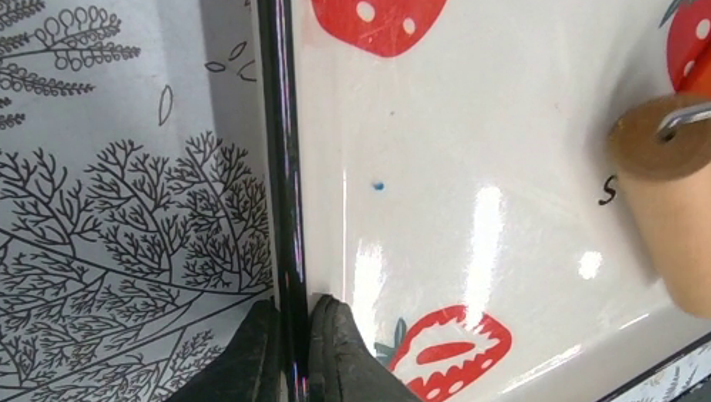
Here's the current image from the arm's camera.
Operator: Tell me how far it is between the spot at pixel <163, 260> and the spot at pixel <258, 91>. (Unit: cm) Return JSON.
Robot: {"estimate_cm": 4.0}
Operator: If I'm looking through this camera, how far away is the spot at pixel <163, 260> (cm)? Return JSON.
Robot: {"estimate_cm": 12.5}
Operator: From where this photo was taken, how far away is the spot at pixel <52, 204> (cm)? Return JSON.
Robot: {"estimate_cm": 10.7}
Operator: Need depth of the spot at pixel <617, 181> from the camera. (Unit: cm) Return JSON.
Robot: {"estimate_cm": 20.0}
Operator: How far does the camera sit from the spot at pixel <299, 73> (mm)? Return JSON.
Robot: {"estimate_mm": 122}
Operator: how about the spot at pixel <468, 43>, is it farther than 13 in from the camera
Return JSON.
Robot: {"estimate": false}
